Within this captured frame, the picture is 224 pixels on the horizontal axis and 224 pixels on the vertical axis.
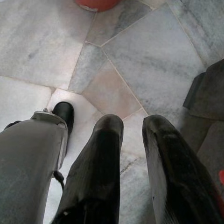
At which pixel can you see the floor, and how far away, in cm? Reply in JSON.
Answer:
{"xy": [36, 42], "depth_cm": 60.8}

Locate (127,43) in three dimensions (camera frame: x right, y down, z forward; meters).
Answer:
(0.053, -0.235, 0.644)

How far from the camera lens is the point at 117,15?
2.066ft

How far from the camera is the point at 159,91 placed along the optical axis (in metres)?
0.675

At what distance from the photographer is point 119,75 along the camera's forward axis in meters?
0.650

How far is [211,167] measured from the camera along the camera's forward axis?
0.391 meters

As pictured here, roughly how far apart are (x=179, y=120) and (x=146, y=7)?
0.418 metres

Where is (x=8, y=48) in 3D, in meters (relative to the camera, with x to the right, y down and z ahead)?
(-0.325, -0.199, 0.599)

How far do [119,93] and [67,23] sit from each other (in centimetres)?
28.6

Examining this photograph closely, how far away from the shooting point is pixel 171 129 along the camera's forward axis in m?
0.079

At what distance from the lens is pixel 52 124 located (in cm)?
33.3

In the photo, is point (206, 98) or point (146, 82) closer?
point (206, 98)

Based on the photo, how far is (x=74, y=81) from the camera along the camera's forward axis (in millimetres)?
632

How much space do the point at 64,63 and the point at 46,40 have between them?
0.306 ft

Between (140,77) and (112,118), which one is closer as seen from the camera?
(112,118)

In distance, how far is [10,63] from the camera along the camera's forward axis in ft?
1.980

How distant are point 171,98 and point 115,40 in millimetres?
286
